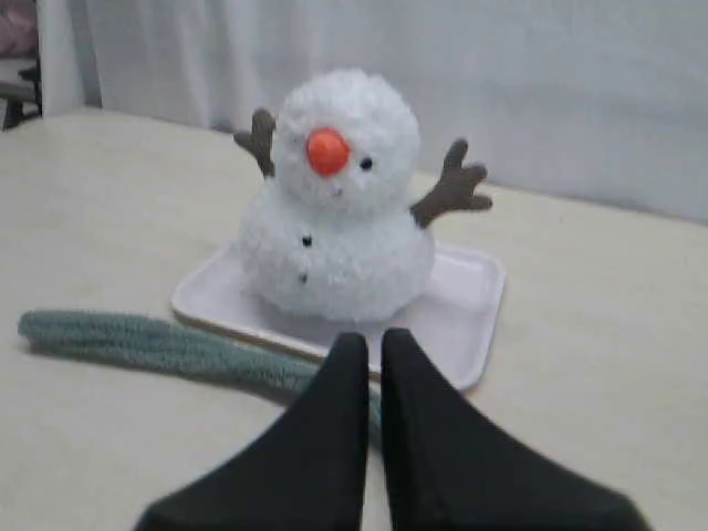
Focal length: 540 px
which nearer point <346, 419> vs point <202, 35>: point <346, 419>
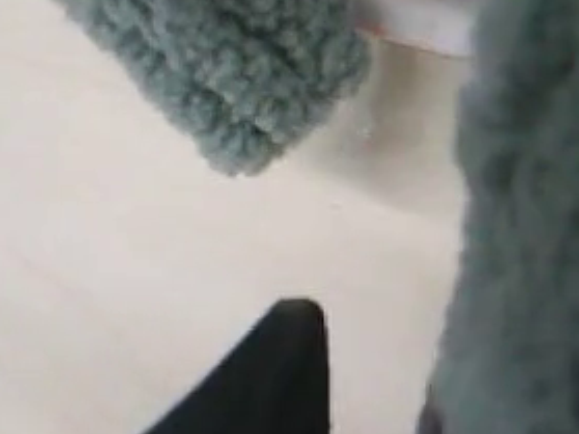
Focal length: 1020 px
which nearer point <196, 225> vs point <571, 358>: point <571, 358>
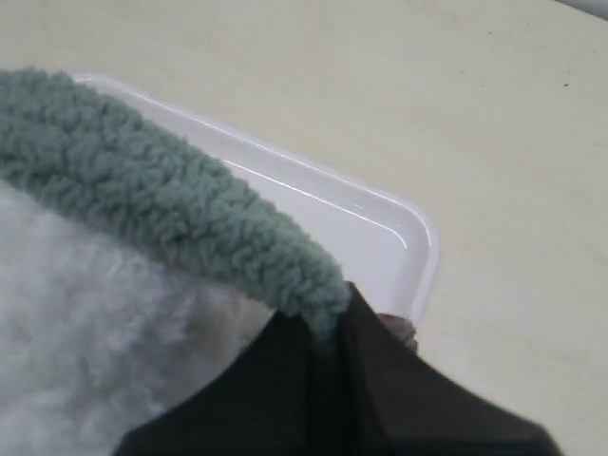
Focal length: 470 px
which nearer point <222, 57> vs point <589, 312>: point <589, 312>
